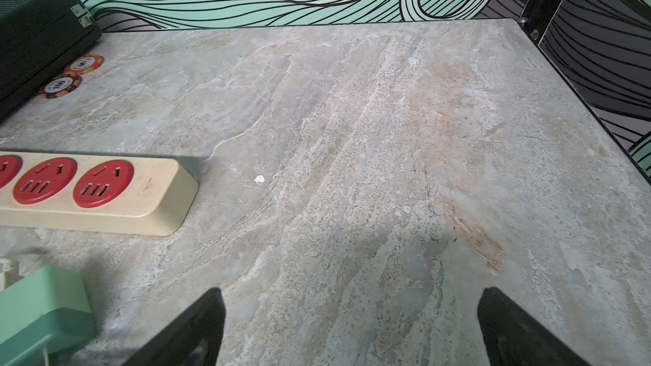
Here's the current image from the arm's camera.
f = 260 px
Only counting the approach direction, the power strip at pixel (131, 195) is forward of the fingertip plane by 8.4 centimetres.
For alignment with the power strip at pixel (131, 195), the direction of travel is left.
